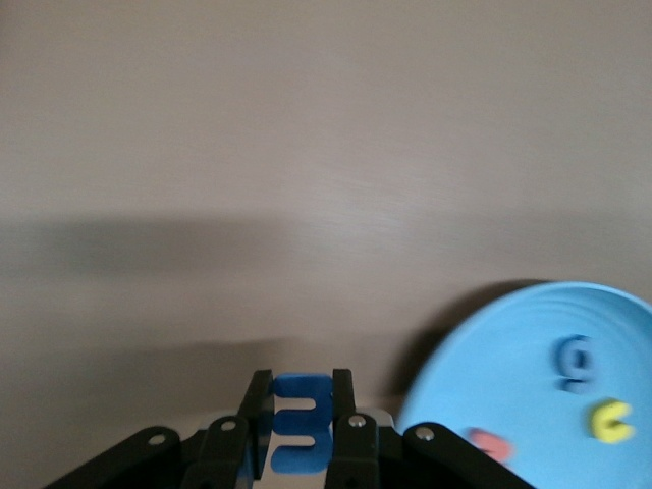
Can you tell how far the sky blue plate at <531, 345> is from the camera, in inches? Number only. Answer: 9.2
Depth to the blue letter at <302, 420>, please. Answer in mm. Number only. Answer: 150
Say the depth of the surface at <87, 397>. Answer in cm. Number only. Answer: 20.2
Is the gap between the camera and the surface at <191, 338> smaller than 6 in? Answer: no
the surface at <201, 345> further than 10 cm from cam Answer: yes
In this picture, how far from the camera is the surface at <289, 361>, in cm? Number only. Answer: 21.8
